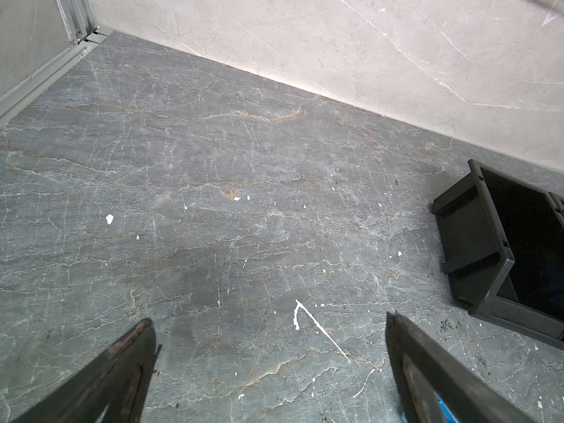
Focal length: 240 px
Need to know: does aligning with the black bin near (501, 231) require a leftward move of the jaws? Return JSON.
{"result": false}
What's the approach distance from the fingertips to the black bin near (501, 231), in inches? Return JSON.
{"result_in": 5.7}
